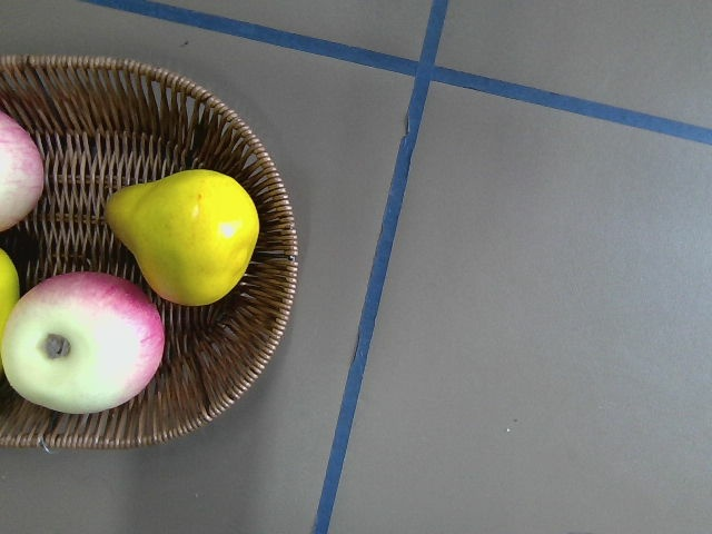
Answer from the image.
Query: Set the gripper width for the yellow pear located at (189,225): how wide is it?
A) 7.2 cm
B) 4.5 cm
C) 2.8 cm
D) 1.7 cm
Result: A)
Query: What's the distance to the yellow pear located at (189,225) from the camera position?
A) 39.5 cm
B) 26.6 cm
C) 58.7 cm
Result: B)
